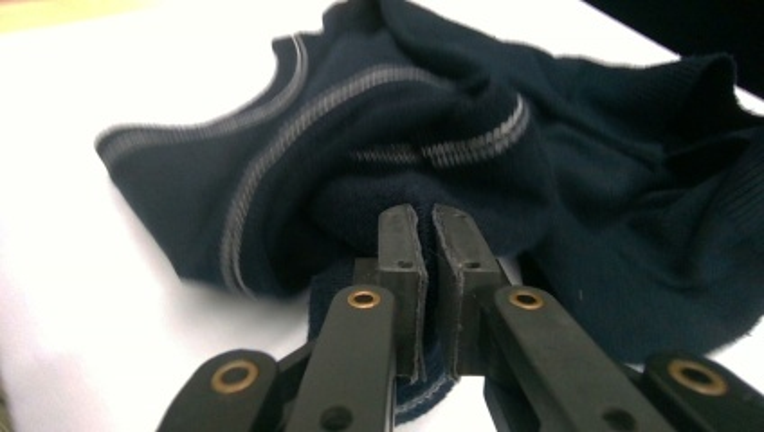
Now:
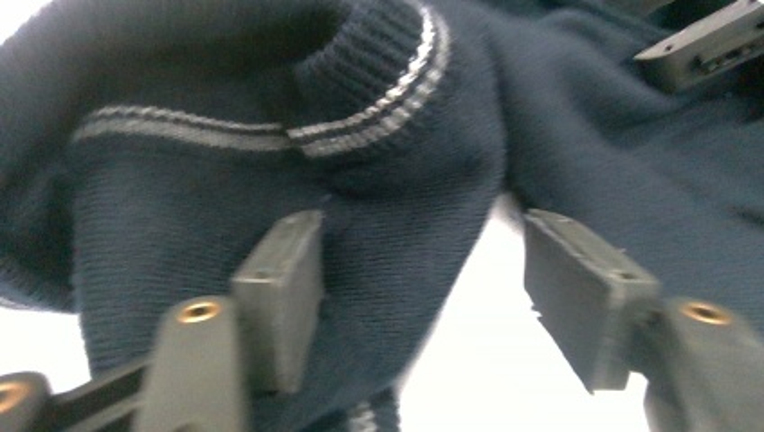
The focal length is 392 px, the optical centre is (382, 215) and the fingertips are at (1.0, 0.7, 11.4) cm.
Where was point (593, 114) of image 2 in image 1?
[574, 208]
